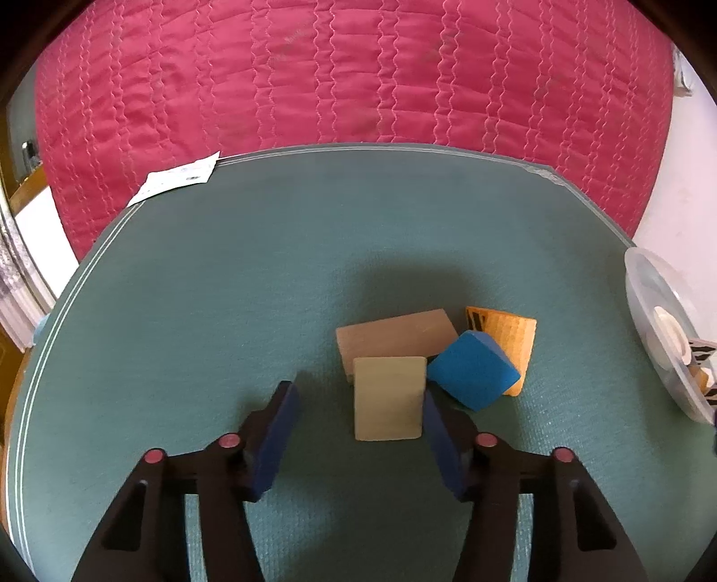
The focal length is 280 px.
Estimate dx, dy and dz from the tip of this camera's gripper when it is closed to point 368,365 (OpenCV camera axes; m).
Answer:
(0.003, -0.014, -0.019)

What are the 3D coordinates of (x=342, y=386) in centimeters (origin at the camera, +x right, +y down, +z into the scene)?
(-0.9, 3.5, 13.1)

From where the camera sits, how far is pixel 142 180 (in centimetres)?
36.6

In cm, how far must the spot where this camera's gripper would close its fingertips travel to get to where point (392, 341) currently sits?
2.7

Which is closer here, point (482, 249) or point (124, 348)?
point (124, 348)

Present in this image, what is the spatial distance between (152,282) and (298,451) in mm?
180

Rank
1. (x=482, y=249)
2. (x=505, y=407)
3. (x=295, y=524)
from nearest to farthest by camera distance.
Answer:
(x=295, y=524), (x=505, y=407), (x=482, y=249)

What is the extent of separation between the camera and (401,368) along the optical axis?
0.110m

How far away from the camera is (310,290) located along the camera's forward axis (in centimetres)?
17.2

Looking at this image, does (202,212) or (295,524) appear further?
(202,212)

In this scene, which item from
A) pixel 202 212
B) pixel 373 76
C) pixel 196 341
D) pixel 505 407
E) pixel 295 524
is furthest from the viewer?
pixel 373 76

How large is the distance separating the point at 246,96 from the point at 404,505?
0.524 metres

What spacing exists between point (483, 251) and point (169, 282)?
0.252 meters

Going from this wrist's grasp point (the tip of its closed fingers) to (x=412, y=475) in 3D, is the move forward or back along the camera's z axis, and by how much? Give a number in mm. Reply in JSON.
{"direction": "back", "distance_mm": 27}

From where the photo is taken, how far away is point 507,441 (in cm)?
11.1

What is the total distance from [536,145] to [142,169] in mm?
775

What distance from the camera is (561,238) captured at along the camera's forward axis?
0.233 m

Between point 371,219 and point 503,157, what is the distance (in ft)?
1.214

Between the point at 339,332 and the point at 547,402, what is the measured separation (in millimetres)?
122

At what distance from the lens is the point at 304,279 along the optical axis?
0.587 feet

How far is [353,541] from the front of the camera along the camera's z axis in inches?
3.32

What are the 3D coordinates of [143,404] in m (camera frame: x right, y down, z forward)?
(-0.123, 0.051, 0.115)

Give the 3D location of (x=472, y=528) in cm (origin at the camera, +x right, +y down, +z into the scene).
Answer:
(2.5, 4.9, 4.5)

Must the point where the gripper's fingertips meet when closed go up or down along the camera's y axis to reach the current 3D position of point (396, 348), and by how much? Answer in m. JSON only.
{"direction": "up", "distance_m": 0.018}

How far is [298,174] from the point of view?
0.295 meters

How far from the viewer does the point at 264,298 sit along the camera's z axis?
16.8cm

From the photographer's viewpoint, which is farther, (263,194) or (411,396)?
(263,194)
